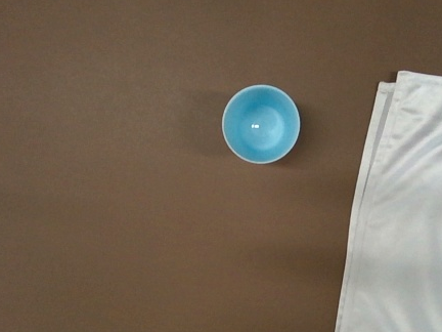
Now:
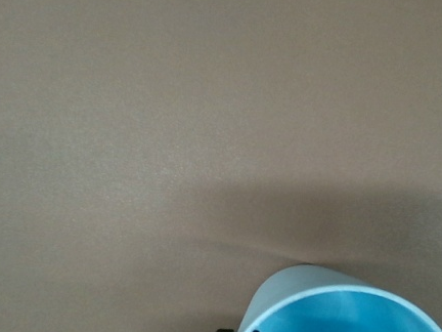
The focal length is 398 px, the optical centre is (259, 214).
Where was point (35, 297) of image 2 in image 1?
[142, 122]
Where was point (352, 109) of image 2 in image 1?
[280, 37]
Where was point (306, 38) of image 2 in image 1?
[260, 4]
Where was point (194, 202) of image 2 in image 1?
[212, 79]
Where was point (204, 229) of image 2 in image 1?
[216, 91]
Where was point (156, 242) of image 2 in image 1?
[195, 97]
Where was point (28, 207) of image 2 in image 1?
[139, 81]
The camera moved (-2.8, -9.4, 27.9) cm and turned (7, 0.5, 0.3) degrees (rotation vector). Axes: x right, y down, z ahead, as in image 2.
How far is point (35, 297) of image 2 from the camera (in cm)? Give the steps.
Same point in image 1: (142, 122)
Lens distortion: small
With the camera's turn undone = (142, 122) rotated by (-7, -0.5, -0.3) degrees = (140, 172)
Disparity in y = 172 - 297 = -125 px
Pixels from centre = 172 - 214 = -42 px
Depth = (focal length * move down - pixels from centre * move ahead) / disparity = (398 * (-9.4) - (-42) * 27.9) / (-125) = (-3741.2 - (-1171.8)) / (-125) = -2569.4 / (-125) = 20.6 cm
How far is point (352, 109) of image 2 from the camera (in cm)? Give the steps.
Same point in image 1: (280, 37)
Lens distortion: small
With the camera's turn undone = (280, 37) rotated by (-7, -0.5, -0.3) degrees = (275, 92)
Disparity in x = 275 - 352 = -77 px
Pixels from centre = 275 - 259 = 16 px
Depth = (focal length * move right - pixels from centre * move ahead) / disparity = (398 * (-2.8) - 16 * 27.9) / (-77) = (-1114.4 - 446.4) / (-77) = -1560.8 / (-77) = 20.3 cm
